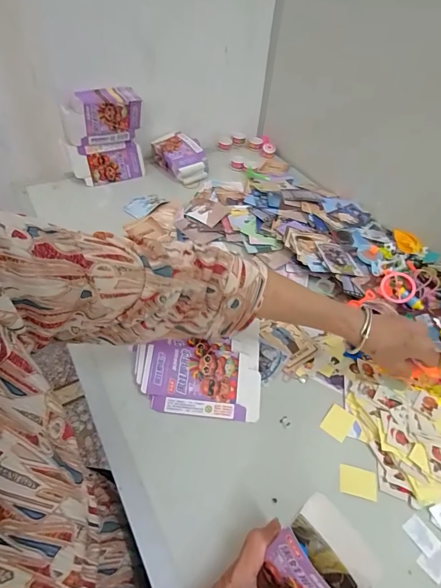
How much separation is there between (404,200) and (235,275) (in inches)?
26.81

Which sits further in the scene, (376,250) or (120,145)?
(120,145)

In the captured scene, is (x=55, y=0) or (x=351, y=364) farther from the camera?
(x=55, y=0)

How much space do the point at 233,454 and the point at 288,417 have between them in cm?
8.1

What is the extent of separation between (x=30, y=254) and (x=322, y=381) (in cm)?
39.0

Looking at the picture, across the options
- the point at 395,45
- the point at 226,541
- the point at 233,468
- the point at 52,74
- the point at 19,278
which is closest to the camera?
the point at 19,278

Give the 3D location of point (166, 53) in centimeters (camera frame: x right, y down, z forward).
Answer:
(-10.9, -48.0, 71.8)

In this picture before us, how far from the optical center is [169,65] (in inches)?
29.32

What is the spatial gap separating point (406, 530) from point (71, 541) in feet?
1.068

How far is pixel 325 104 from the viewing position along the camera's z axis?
0.747m

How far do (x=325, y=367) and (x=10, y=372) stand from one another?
1.247 feet

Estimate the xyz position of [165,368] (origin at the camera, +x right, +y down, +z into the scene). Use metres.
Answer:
(-0.070, 0.095, 0.458)

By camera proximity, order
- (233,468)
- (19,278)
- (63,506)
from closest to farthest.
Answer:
1. (19,278)
2. (63,506)
3. (233,468)

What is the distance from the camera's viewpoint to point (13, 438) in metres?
0.251

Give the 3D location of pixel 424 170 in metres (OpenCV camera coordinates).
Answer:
(0.444, -0.268, 0.780)

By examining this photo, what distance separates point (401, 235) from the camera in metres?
0.695

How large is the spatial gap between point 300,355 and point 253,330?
0.076 metres

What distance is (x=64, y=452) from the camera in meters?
0.311

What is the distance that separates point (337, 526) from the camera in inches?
11.06

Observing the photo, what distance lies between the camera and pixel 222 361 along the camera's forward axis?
1.530 feet

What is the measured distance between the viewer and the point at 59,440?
1.016 feet

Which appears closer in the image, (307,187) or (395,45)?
(395,45)

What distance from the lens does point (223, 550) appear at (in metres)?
0.360
